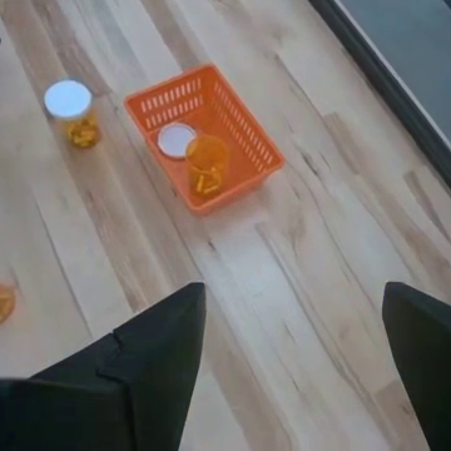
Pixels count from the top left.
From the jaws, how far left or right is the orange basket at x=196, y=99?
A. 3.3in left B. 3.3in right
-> A
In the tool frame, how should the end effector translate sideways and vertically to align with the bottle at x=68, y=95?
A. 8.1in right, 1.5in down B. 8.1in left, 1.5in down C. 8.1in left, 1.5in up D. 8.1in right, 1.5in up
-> C
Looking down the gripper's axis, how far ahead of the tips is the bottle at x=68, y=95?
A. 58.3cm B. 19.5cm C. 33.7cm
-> C
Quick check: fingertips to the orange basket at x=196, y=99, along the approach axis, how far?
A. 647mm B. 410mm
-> B
